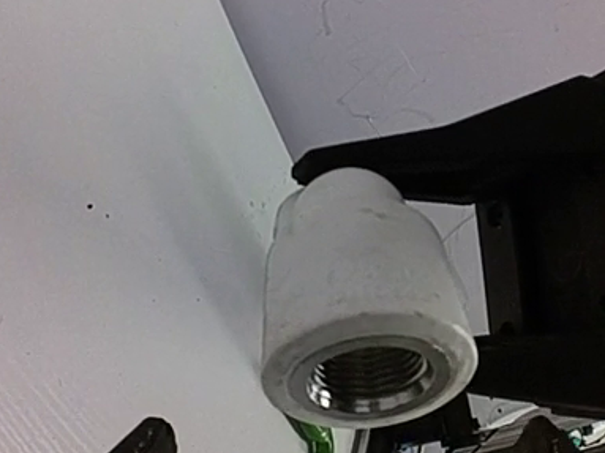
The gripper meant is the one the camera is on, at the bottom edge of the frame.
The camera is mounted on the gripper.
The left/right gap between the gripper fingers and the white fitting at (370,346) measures 0.3 cm right.
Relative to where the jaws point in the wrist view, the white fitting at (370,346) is 2.5 cm up.
